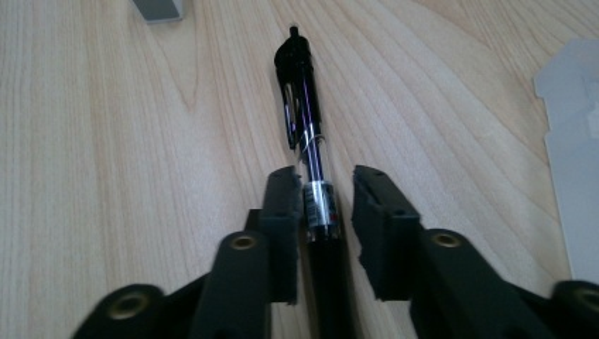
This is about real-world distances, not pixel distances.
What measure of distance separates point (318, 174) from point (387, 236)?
32 mm

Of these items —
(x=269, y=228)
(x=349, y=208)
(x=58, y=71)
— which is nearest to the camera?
(x=269, y=228)

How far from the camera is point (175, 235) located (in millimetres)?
111

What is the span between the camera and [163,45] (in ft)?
0.469

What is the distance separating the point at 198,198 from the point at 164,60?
70 millimetres

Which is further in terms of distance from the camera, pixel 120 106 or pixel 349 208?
pixel 120 106

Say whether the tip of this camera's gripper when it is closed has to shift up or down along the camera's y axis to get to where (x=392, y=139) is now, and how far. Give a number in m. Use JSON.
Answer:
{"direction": "up", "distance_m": 0.021}

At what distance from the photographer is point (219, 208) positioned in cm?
11.4

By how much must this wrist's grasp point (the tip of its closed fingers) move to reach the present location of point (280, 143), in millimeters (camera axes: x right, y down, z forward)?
(-16, -19, 9)

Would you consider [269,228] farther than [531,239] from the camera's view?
No

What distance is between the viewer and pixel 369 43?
0.140 meters

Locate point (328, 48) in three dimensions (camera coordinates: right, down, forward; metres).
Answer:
(0.014, -0.056, 0.140)

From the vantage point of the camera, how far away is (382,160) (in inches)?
4.69

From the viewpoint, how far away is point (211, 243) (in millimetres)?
109

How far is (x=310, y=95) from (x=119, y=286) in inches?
3.72

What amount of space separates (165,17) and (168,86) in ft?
0.129

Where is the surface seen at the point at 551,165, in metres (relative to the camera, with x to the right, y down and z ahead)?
(0.096, -0.002, 0.116)

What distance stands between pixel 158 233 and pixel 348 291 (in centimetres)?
7.0

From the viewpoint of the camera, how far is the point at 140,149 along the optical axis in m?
0.124

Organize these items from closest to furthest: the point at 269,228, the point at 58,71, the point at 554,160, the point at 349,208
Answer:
the point at 269,228
the point at 349,208
the point at 554,160
the point at 58,71

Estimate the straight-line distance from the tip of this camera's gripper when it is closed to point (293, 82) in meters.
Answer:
0.043

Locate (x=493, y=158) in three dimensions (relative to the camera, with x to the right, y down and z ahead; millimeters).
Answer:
(76, -4, 118)

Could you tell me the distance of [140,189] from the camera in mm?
117

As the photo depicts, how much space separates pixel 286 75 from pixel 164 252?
8.0cm

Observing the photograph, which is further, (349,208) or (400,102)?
(400,102)

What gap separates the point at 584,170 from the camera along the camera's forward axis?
0.115m

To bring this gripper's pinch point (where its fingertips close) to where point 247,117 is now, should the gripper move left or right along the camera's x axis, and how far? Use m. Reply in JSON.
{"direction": "left", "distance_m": 0.030}
